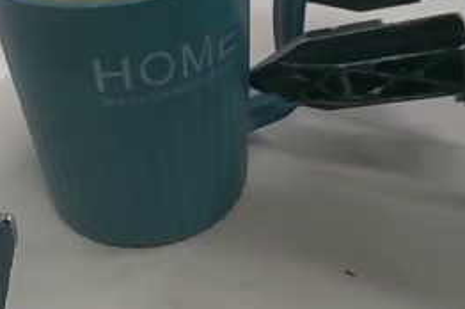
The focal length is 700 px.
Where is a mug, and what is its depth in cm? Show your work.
Position in the image: (133, 87)
Endpoints: (5, 61), (248, 71)
Size in the image = √((248 − 5)² + (71 − 61)²) = 243 px
True size ≈ 7.2 cm
Depth = focal length × true size / size in the image = 700 × 7.2 / 243 = 20.7 cm
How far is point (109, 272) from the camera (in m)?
0.224
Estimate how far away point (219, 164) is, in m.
0.221
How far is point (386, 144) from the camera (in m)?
0.257
